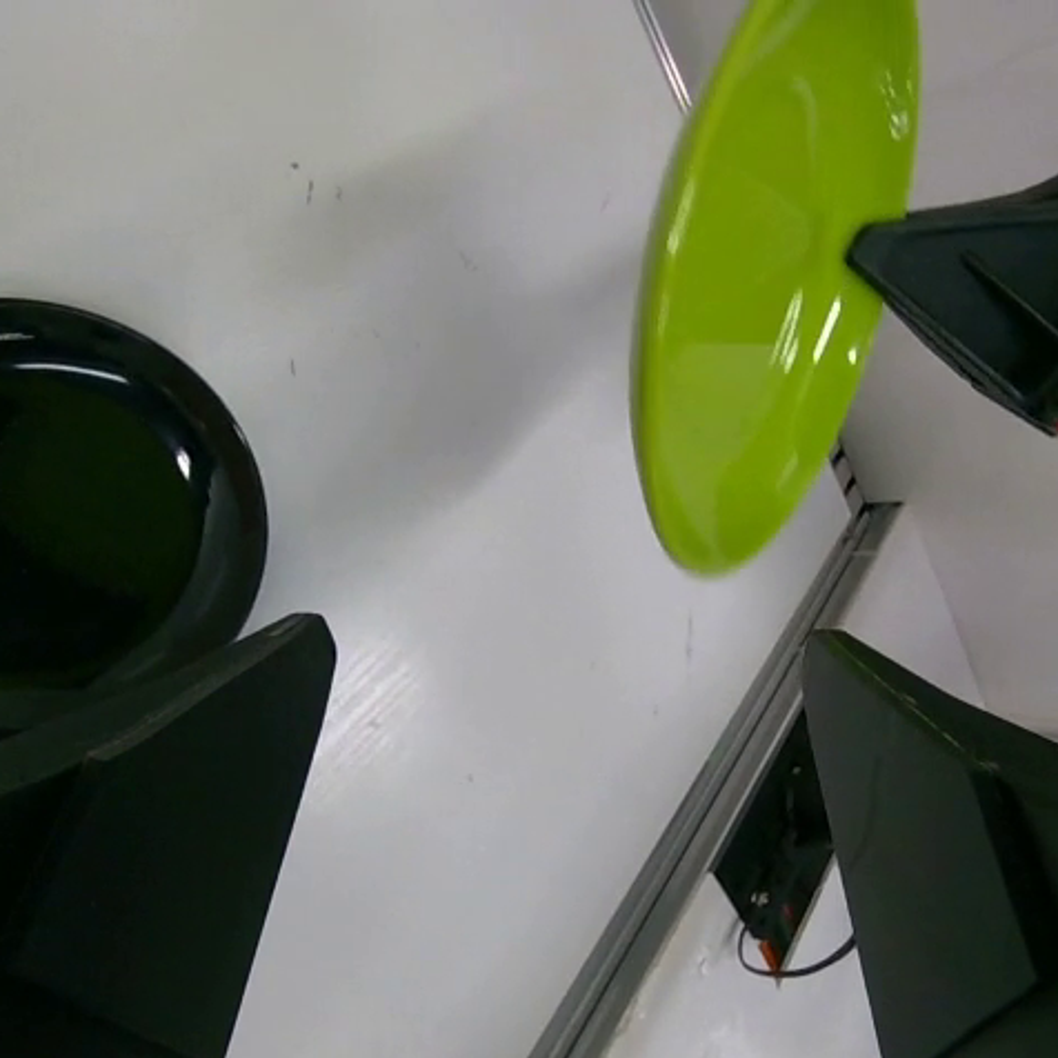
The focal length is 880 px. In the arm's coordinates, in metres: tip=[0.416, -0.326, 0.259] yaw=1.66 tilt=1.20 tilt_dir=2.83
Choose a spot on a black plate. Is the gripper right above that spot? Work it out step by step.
Black plate: at (76, 510)
Going straight down, the gripper lands at: (121, 650)
Offset right in the image ≈ -0.018 m
Offset up in the image ≈ 0.048 m
Image right, in the arm's axes = (cos(yaw), sin(yaw)) = (cos(1.66), sin(1.66)) = (-0.089, 0.996)
Image up, in the arm's axes = (-sin(yaw), cos(yaw)) = (-0.996, -0.089)
Move = offset right · image right + offset up · image up = -0.018 · (-0.089, 0.996) + 0.048 · (-0.996, -0.089) = (-0.046, -0.022) m
New position = tip + move = (0.416, -0.326) + (-0.046, -0.022) = (0.370, -0.348) m
Length of the move = √((-0.046)² + (-0.022)²) = 0.051 m
Lined up (within 0.02 m)? 0.051 ≥ 0.02, so no
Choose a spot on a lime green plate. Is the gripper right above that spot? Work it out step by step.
Lime green plate: at (759, 321)
Going straight down, the gripper lands at: (121, 650)
Offset right in the image ≈ 0.091 m
Offset up in the image ≈ 0.090 m
Image right, in the arm's axes = (cos(yaw), sin(yaw)) = (cos(1.66), sin(1.66)) = (-0.089, 0.996)
Image up, in the arm's axes = (-sin(yaw), cos(yaw)) = (-0.996, -0.089)
Move = offset right · image right + offset up · image up = 0.091 · (-0.089, 0.996) + 0.090 · (-0.996, -0.089) = (-0.098, 0.083) m
New position = tip + move = (0.416, -0.326) + (-0.098, 0.083) = (0.318, -0.243) m
Length of the move = √((-0.098)² + 0.083²) = 0.128 m
Lined up (within 0.02 m)? 0.128 ≥ 0.02, so no
